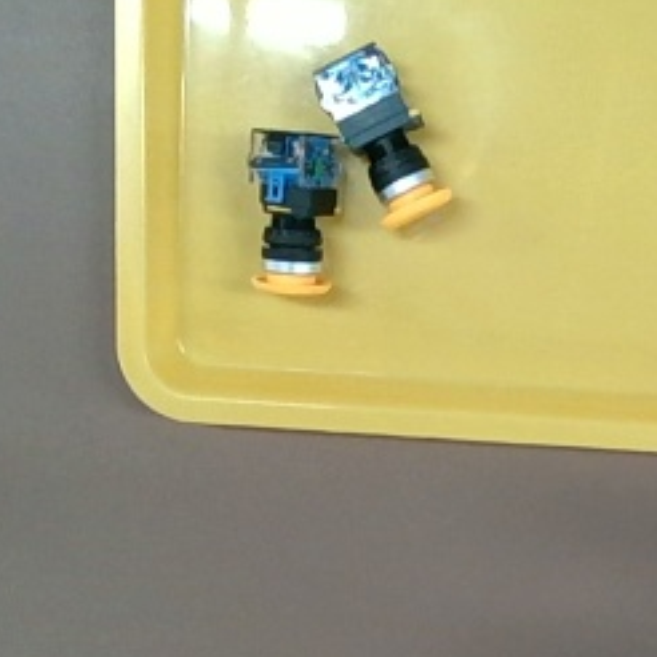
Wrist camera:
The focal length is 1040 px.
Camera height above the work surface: 0.533 meters
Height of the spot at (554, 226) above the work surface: 0.000 meters
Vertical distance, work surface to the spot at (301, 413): 0.018 meters
